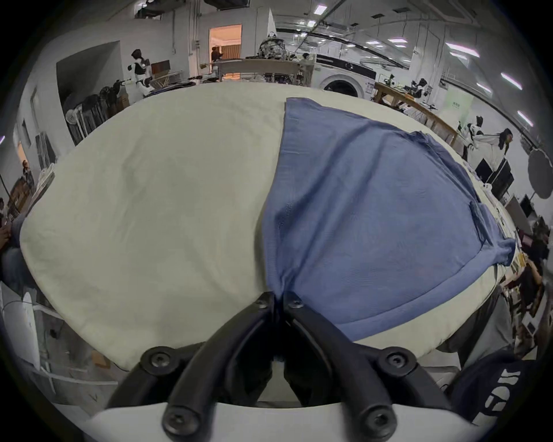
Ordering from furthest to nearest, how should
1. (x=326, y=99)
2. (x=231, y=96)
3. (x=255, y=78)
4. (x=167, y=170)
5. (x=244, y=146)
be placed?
(x=255, y=78) → (x=326, y=99) → (x=231, y=96) → (x=244, y=146) → (x=167, y=170)

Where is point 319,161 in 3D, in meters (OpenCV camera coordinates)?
(0.060, -0.084, 0.215)

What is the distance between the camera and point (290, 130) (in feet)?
0.845

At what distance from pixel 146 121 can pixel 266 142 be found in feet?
1.111

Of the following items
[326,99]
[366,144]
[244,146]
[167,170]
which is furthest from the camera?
[326,99]

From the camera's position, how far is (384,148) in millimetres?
278

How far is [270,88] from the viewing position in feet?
1.795

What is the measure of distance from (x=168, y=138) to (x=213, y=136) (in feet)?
0.275

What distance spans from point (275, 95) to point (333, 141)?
0.341 meters

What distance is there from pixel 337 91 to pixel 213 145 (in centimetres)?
158.1

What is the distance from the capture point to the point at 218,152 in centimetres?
19.1

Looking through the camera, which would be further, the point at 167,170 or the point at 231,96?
the point at 231,96

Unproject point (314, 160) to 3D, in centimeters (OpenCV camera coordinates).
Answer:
(5.3, -8.5, 21.6)

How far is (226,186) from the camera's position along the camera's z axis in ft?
0.535

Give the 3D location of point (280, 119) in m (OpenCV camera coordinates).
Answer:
(0.007, -0.196, 0.277)

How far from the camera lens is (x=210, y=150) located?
193mm

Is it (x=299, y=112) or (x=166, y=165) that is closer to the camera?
(x=166, y=165)

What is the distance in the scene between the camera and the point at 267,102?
36.0cm

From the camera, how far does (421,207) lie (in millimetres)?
195

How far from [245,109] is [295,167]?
0.222m

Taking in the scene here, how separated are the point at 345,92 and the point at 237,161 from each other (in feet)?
5.337

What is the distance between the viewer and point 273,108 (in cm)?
31.9

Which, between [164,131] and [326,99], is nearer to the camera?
[164,131]
